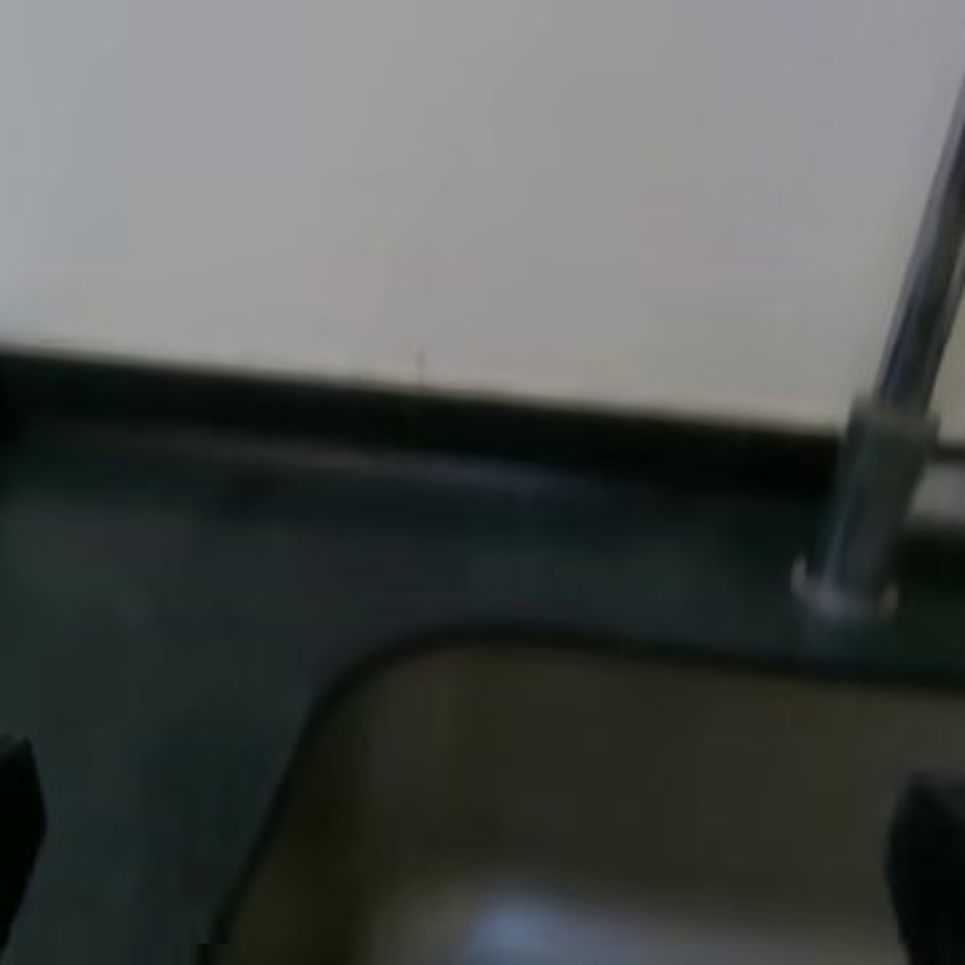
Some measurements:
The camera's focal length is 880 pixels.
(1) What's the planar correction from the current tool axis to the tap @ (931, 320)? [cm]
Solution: right 18.0 centimetres / down 2.8 centimetres
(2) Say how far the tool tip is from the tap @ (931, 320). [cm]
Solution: 32.7 centimetres
